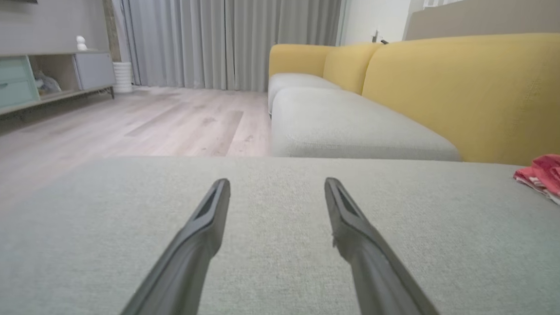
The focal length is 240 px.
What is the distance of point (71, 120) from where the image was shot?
5.828 feet

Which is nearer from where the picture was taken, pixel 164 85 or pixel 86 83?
pixel 86 83

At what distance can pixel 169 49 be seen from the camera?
3412 mm

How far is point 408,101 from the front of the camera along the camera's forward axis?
1.09m

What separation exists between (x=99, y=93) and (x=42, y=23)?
895 mm

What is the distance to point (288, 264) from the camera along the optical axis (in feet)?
0.70

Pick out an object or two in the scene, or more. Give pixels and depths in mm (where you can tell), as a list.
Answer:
- garment [556,173]
- low cabinet [22,79]: 1510 mm

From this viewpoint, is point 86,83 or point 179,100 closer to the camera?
point 86,83

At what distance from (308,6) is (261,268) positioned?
12.492 feet

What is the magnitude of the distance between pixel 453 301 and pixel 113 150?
5.197 ft

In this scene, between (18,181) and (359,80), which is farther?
(359,80)

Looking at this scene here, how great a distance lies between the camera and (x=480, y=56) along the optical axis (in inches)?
29.15

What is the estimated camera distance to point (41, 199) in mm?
297

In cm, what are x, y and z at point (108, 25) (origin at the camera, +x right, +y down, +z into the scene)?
(-197.8, -153.6, 268.4)

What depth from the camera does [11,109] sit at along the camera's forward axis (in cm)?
141.6

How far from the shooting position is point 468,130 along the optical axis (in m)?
0.74

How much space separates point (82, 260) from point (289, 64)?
2.91m

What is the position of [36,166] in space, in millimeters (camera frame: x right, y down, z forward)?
(-1194, 44, 1093)
